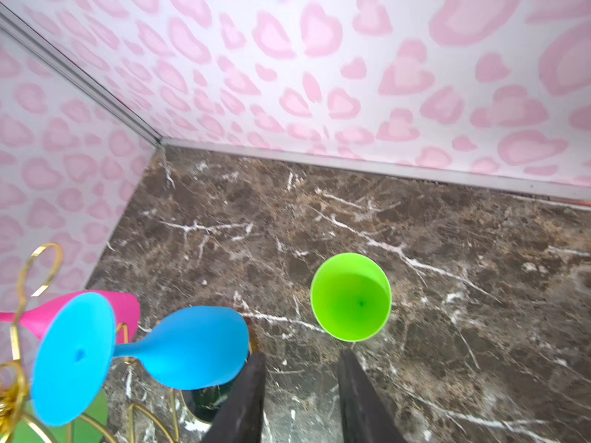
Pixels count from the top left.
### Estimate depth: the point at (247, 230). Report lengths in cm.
Looks like 53.4 cm.

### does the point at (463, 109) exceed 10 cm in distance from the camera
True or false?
True

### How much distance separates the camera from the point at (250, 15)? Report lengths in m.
0.323 m from the camera.

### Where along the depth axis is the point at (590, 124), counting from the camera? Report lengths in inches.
The camera is 11.1 in from the point at (590, 124).

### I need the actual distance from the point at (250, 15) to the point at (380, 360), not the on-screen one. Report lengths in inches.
The distance is about 19.0 in.

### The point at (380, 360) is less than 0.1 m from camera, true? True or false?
False

